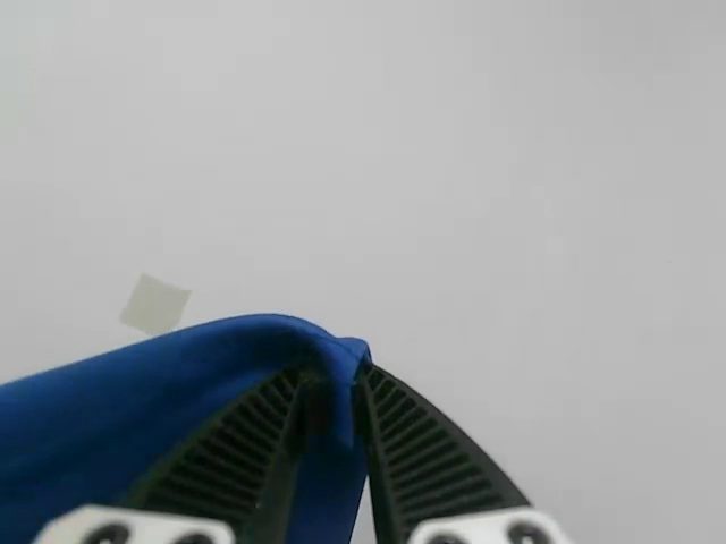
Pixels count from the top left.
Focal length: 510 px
Q1. Estimate the real-world distance between point (446, 128) and point (334, 17). Report lengths in m.
A1. Point (334, 17) lies at a distance from point (446, 128) of about 0.134m.

Q2. depth from camera for point (17, 256)
Report lengths in m.
A2. The camera sees point (17, 256) at a depth of 0.404m.

Q3. How far from the camera would you say point (327, 214) is, in m?
A3. Point (327, 214) has a depth from the camera of 0.424m.

Q4. Tell me if point (318, 223) is nearer to the camera than 0.7m.
A4. Yes

Q5. does the camera sit more than 0.3m from point (334, 17)
A5. Yes

